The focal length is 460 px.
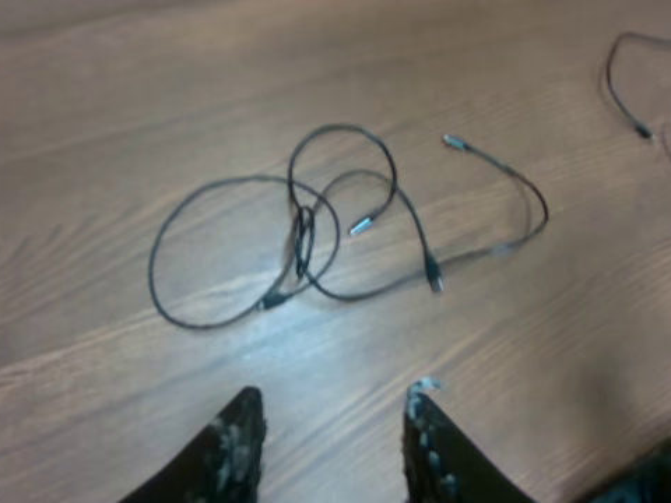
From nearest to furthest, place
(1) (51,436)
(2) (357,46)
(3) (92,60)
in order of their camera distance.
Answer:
(1) (51,436), (3) (92,60), (2) (357,46)

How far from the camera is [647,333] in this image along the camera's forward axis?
0.568 metres

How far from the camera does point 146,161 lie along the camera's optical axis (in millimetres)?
519

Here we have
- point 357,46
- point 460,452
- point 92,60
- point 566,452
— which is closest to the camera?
point 460,452

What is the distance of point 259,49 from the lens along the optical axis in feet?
1.945

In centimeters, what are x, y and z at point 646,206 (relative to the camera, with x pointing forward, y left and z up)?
(62.8, -43.8, 6.4)

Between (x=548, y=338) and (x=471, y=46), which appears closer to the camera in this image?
(x=548, y=338)

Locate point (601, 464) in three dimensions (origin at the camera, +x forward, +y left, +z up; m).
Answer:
(0.506, -0.302, -0.242)

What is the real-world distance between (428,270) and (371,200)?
0.109 m

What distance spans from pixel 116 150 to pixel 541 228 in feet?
1.733

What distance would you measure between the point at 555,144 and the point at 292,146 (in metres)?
0.370

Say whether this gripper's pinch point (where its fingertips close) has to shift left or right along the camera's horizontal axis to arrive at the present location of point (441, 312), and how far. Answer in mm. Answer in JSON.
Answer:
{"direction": "right", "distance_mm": 123}

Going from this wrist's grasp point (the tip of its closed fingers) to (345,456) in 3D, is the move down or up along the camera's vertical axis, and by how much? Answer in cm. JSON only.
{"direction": "down", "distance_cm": 17.5}

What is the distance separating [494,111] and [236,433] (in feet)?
2.125

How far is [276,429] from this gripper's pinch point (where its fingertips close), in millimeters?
396

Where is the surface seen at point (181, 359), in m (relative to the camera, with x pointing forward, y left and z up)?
(0.462, 0.156, -0.110)

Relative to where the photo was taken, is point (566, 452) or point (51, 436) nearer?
point (51, 436)

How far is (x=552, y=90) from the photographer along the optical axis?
0.663 meters

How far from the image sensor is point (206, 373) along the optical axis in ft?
1.515

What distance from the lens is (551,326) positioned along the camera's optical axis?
1.795ft

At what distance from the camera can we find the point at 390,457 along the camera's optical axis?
18.47 inches

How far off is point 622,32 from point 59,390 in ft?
3.049

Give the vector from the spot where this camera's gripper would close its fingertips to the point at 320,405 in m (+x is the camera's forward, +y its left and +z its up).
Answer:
(0.378, 0.015, -0.127)

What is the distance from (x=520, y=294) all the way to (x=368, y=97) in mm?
319

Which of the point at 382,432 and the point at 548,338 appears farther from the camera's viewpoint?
the point at 548,338

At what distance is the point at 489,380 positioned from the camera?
51.3 cm

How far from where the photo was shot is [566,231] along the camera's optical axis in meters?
0.591
